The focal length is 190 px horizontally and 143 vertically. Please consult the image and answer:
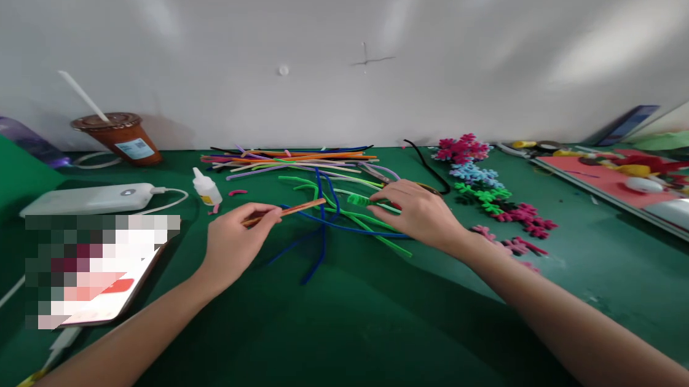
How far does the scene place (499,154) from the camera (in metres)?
0.631

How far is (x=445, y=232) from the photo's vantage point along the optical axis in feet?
0.736

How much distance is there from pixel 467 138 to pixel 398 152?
161 mm

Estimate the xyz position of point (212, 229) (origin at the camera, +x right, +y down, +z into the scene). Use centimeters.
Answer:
(-15.0, 5.5, 20.3)

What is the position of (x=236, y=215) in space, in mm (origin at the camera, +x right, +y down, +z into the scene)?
(-128, 35, 213)

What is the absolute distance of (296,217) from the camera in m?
0.306

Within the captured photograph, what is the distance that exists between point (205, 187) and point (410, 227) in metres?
0.310

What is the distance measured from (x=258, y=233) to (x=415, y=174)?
1.278 ft

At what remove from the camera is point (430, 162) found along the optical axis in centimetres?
52.5

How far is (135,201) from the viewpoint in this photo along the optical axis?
27.9cm

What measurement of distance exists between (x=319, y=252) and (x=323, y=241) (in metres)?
0.021

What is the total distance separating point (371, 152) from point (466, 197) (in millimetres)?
267

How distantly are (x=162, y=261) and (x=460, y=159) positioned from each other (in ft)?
2.076

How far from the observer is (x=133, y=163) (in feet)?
1.233

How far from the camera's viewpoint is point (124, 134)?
31.7 cm

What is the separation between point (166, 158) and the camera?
41.3 centimetres

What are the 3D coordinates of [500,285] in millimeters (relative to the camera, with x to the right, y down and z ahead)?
(162, 128, 224)

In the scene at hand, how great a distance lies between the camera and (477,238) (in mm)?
230

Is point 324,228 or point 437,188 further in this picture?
point 437,188

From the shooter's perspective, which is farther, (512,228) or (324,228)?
(512,228)
